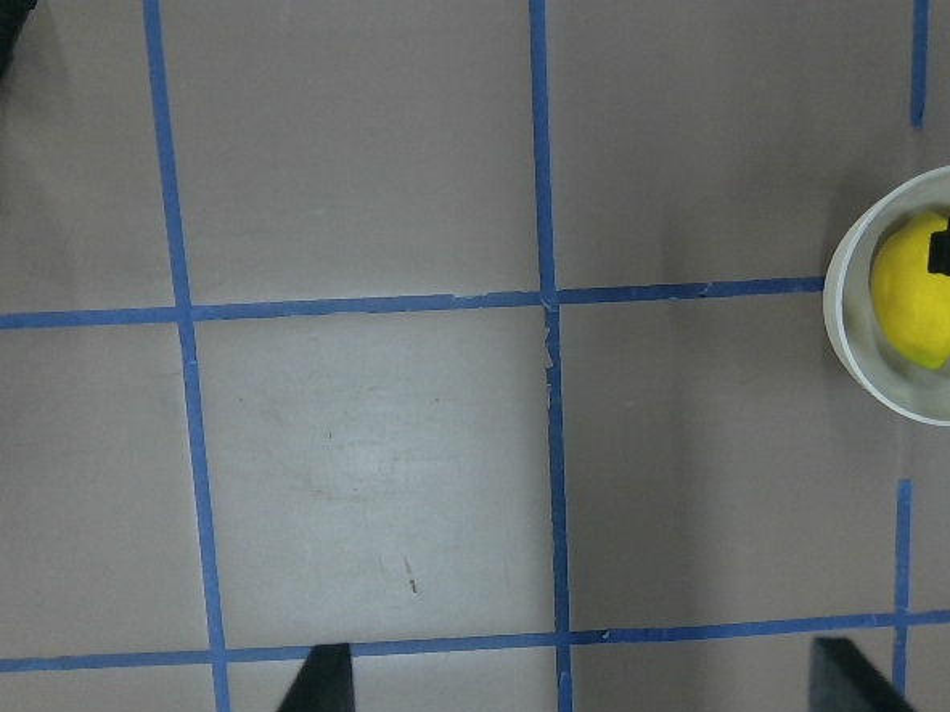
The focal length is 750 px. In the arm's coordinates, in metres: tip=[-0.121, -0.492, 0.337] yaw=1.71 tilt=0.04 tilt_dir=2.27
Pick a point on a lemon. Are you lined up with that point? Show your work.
Lemon: pixel (929, 314)
Spot straight below the gripper: (525, 426)
Error right in the picture ≈ 0.241 m
Error up in the picture ≈ 0.068 m
Picture right, in the arm's axes = (cos(yaw), sin(yaw)) = (cos(1.71), sin(1.71)) = (-0.139, 0.990)
Picture up, in the arm's axes = (-sin(yaw), cos(yaw)) = (-0.990, -0.139)
Move = error right × picture right + error up × picture up = 0.241 × (-0.139, 0.990) + 0.068 × (-0.990, -0.139) = (-0.101, 0.229) m
Goal = tip + move = (-0.121, -0.492) + (-0.101, 0.229) = (-0.222, -0.263) m
Length of the move = √((-0.101)² + 0.229²) = 0.250 m
Lined up (within 0.02 m)? 0.250 ≥ 0.02, so no
